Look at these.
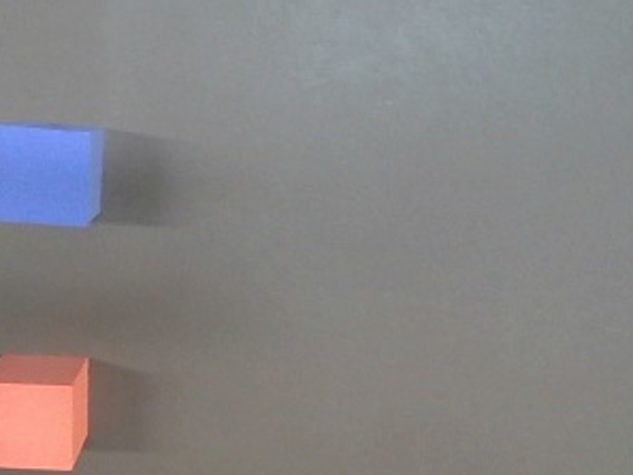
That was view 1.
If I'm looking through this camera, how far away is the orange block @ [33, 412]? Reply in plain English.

Seen from the camera, the orange block @ [33, 412] lies at a depth of 528mm.

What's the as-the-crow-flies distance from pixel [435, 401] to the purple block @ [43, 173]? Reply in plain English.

The real-world distance between pixel [435, 401] and the purple block @ [43, 173] is approximately 323mm.

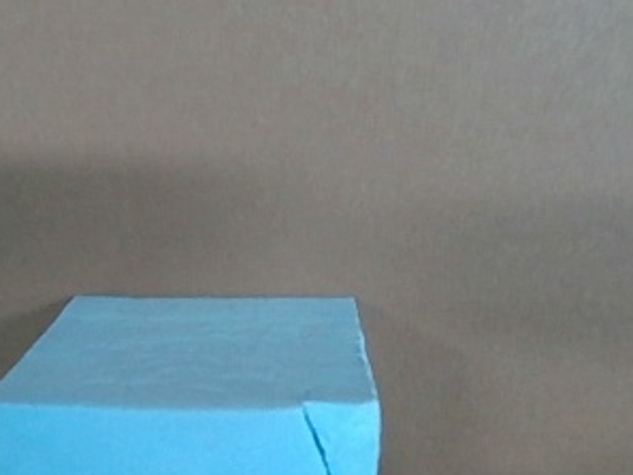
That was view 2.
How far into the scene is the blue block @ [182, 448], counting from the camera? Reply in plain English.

The range from the camera to the blue block @ [182, 448] is 124mm.

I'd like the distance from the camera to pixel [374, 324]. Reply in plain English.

The picture puts pixel [374, 324] at a depth of 180mm.

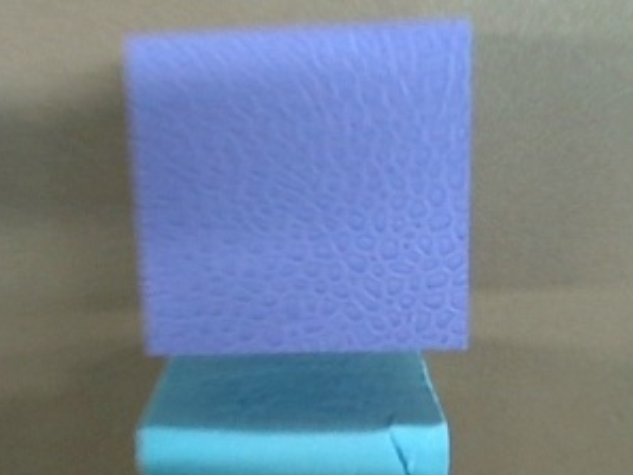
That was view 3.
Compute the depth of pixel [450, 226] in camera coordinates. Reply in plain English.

The camera is separated from pixel [450, 226] by 144mm.

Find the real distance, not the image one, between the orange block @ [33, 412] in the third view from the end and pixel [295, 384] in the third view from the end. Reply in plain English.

Going straight from the orange block @ [33, 412] in the third view from the end to pixel [295, 384] in the third view from the end covers 185mm.

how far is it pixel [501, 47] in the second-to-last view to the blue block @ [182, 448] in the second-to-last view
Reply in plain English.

The distance separating pixel [501, 47] in the second-to-last view and the blue block @ [182, 448] in the second-to-last view is roughly 102mm.

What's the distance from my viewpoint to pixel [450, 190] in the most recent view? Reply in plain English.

The camera sees pixel [450, 190] in the most recent view at a depth of 142mm.

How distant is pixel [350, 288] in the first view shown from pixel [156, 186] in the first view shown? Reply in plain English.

Pixel [156, 186] in the first view shown and pixel [350, 288] in the first view shown are 154mm apart.

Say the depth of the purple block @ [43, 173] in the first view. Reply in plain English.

From where the picture was taken, the purple block @ [43, 173] in the first view is about 495mm away.

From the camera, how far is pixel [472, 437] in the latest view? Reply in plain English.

The depth at pixel [472, 437] in the latest view is 221mm.

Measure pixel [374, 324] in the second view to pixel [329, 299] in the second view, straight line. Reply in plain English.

The vector from pixel [374, 324] in the second view to pixel [329, 299] in the second view has a length of 11mm.

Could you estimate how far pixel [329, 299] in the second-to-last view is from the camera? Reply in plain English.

The depth of pixel [329, 299] in the second-to-last view is 178mm.

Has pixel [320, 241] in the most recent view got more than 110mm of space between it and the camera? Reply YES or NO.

YES.

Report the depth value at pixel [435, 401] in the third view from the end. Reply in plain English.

Pixel [435, 401] in the third view from the end has a depth from the camera of 613mm.

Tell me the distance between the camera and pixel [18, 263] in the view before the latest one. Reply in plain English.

The depth at pixel [18, 263] in the view before the latest one is 177mm.

